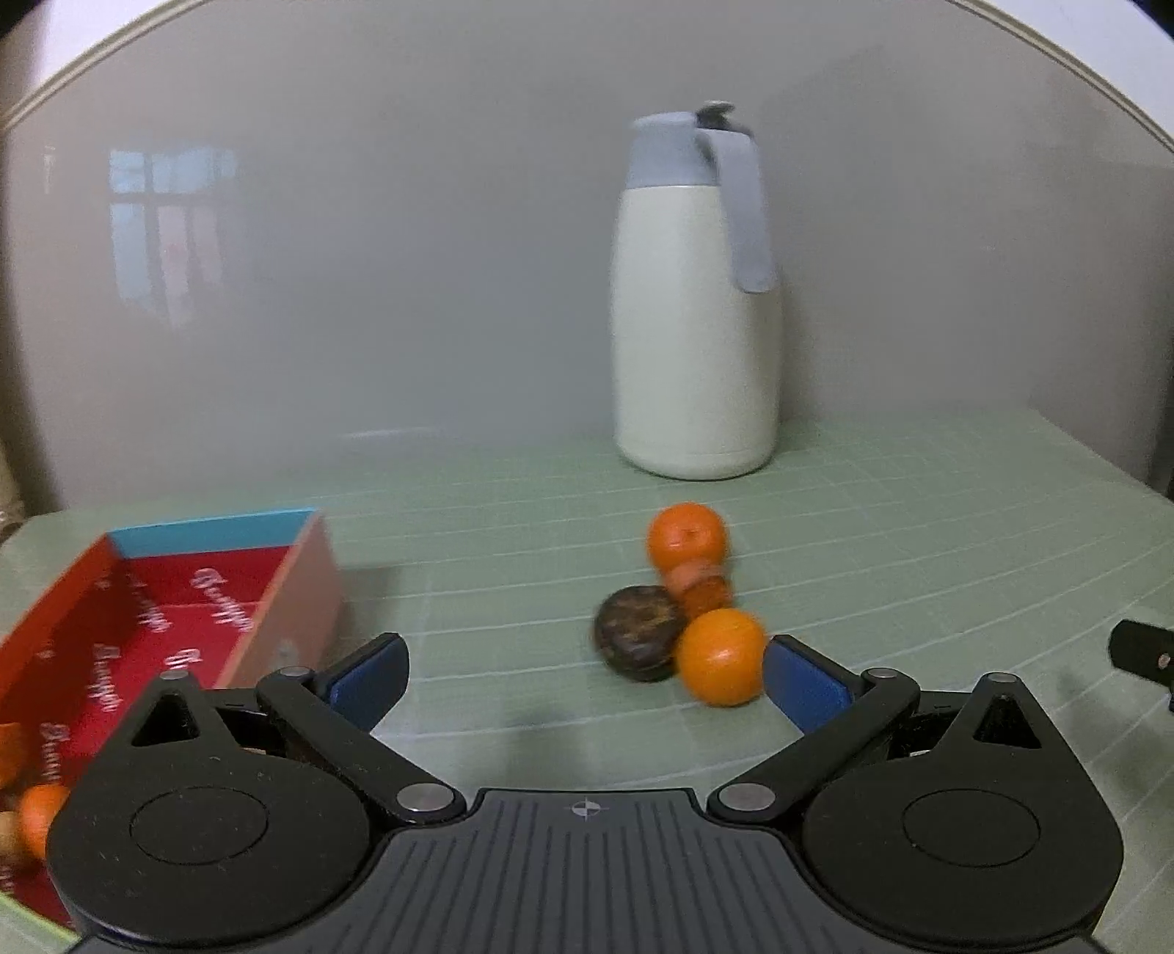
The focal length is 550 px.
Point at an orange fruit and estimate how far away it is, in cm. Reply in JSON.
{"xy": [723, 643], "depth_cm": 19.0}
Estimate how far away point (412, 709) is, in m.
0.208
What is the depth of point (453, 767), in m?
0.182
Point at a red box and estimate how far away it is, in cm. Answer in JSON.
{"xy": [238, 597], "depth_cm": 26.4}
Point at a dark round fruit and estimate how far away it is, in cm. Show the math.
Position in the image: (637, 627)
Endpoints: (626, 676), (649, 586)
Apparent size = sqrt((649 - 626)^2 + (676 - 586)^2) = 93 px
Actual size: about 3.9 cm
Depth = focal length * actual size / apparent size = 550 * 3.9 / 93 = 23.1 cm
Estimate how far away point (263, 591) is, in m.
0.264
